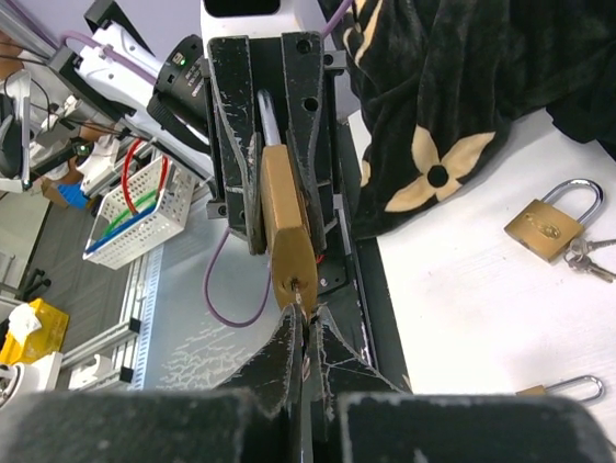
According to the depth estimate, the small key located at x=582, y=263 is 17.3 inches from the camera.
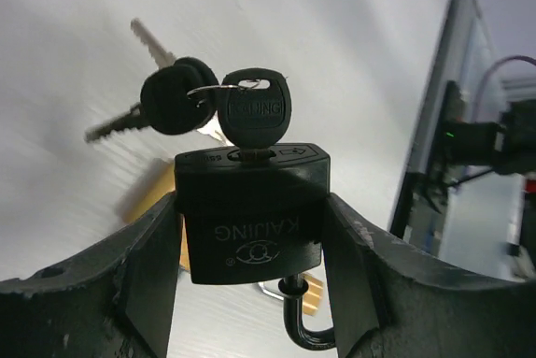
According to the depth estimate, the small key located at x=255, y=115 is 5.0 inches from the camera.
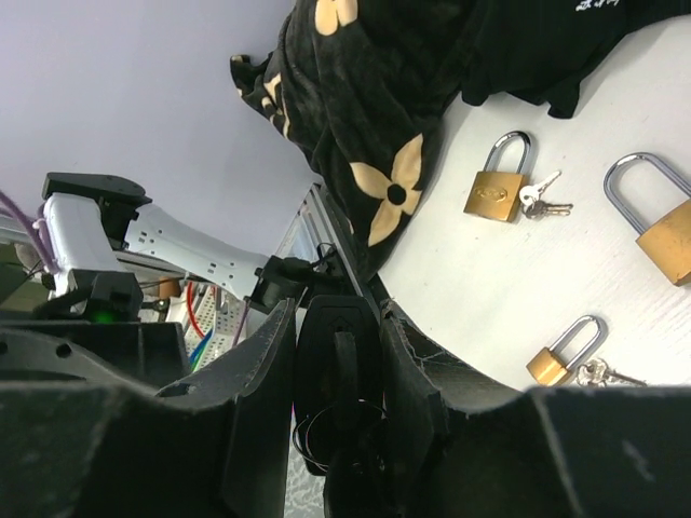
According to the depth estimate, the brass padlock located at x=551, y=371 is 14.0 inches from the camera.
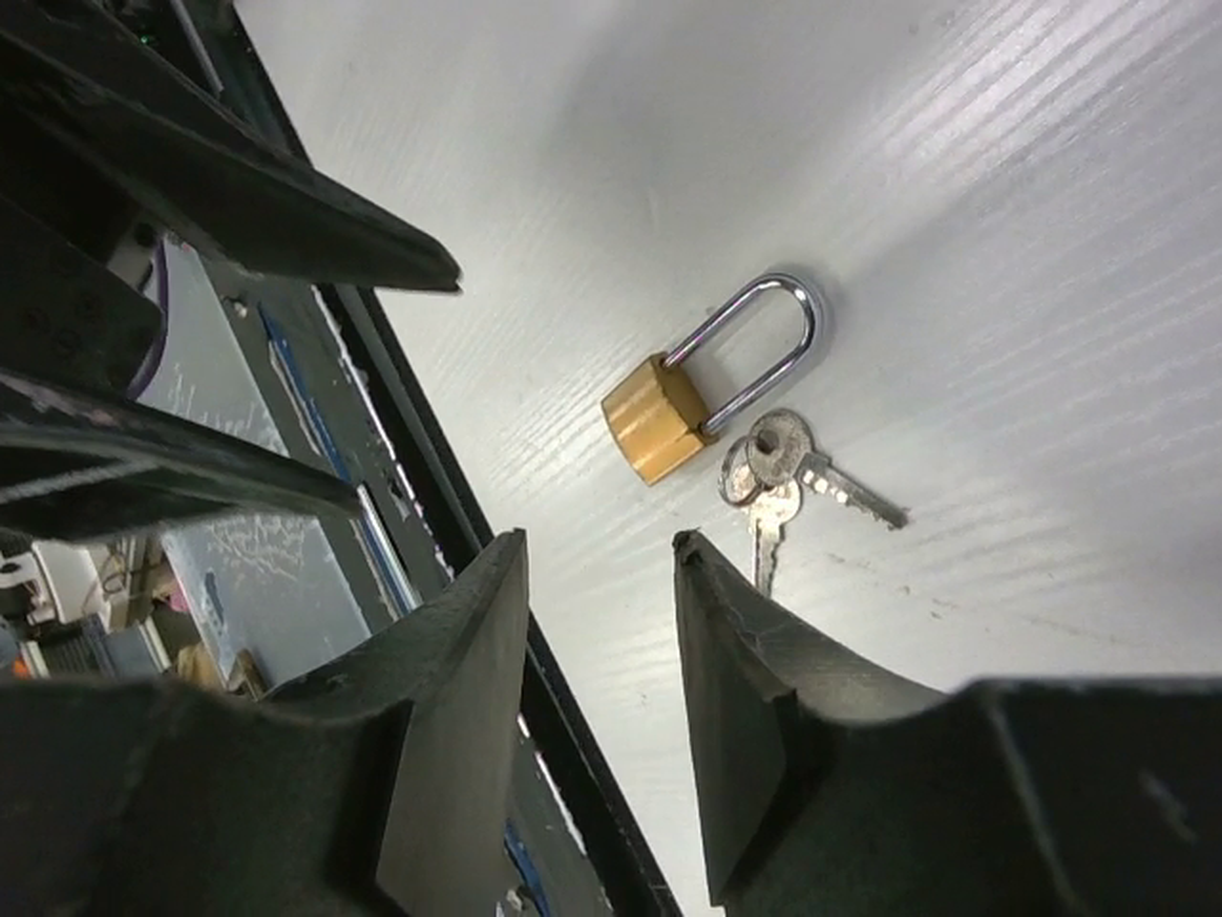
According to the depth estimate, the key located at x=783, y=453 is 7.5 inches from the camera.
